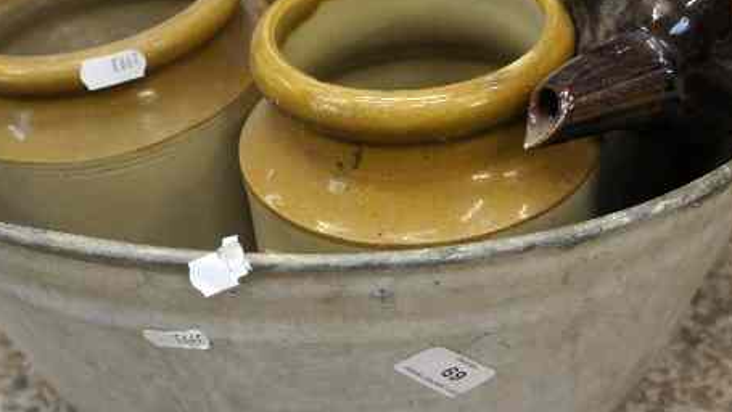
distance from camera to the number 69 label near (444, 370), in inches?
I'd say 29.4 inches.
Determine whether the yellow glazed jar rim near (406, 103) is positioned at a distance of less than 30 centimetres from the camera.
No
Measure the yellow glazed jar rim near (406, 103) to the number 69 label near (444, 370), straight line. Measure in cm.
Best guess: 14.4 centimetres.
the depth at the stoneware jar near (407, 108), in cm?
Close to 70.0 centimetres.
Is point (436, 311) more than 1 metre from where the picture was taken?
No
